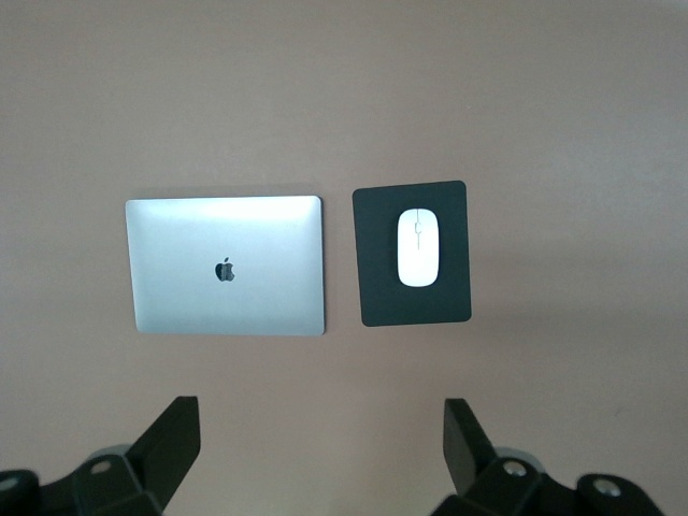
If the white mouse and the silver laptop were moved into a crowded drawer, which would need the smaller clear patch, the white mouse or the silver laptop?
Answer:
the white mouse
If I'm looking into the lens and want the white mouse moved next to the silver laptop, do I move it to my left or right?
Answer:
right
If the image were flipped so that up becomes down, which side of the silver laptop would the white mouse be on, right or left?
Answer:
right
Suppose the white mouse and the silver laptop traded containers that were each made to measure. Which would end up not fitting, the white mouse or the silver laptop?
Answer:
the silver laptop
